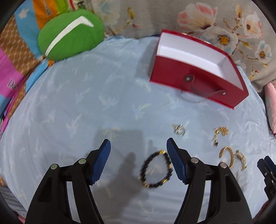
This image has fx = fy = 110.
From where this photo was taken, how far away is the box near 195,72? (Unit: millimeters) The camera is 225 mm from the box near 195,72.
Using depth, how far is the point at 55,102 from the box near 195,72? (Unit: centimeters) Around 38.1 cm.
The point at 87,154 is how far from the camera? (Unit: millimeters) I'd estimate 174 mm.
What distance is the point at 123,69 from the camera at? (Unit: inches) Estimated at 12.6 in.
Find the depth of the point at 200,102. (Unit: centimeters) I'd estimate 26.9 cm.
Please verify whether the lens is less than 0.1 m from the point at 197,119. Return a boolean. False
